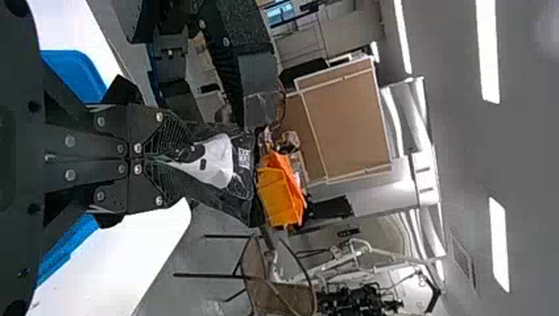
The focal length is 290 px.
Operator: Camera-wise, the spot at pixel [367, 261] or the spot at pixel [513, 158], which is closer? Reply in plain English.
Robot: The spot at pixel [513, 158], I think.
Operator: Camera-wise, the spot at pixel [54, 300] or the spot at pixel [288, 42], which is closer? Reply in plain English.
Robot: The spot at pixel [54, 300], I think.
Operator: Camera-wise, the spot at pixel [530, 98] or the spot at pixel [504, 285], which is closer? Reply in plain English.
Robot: The spot at pixel [530, 98], I think.
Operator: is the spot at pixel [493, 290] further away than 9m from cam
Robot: No
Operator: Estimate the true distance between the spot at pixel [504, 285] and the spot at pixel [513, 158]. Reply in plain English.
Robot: Looks like 1.77m.
